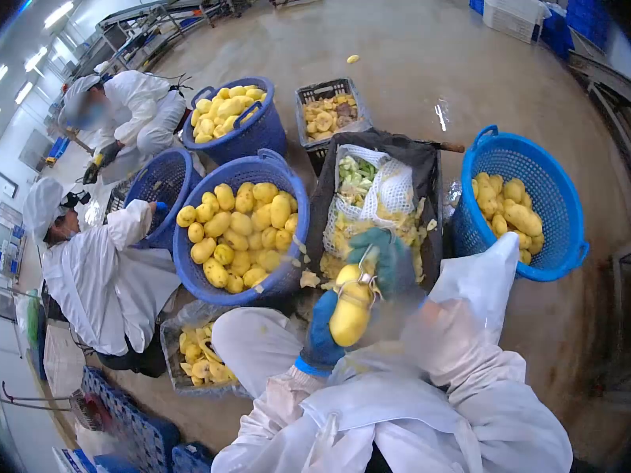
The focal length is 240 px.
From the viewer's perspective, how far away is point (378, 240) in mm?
343

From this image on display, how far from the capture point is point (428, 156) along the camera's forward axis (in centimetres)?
61.5

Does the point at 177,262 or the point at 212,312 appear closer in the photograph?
the point at 177,262

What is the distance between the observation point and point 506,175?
67.3 centimetres

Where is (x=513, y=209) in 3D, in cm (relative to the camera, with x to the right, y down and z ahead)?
(59.9, -8.7, 54.9)

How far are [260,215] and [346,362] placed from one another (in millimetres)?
530

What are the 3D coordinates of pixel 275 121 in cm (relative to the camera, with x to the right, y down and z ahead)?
(-17.4, -50.0, 95.7)

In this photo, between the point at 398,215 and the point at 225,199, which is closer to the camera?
the point at 398,215

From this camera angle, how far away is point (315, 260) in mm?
737

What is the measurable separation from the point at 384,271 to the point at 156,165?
1.08 metres

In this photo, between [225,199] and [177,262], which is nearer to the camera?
[177,262]

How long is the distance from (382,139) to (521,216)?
49.2 centimetres

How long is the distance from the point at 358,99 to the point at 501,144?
60.0cm

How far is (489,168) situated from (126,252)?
1.30m

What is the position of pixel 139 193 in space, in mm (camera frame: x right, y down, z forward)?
(-838, -211, 925)

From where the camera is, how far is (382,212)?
69.7cm

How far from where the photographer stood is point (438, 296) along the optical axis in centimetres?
43.7

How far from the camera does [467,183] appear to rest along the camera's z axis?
20.81 inches

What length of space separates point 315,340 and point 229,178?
62.8 centimetres

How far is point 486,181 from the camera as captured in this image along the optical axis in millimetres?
653

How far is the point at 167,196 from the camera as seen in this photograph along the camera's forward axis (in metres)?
1.09
